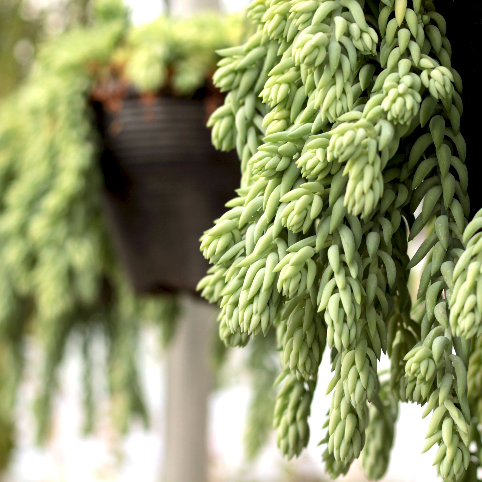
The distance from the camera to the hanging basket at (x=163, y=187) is 77.0 cm.
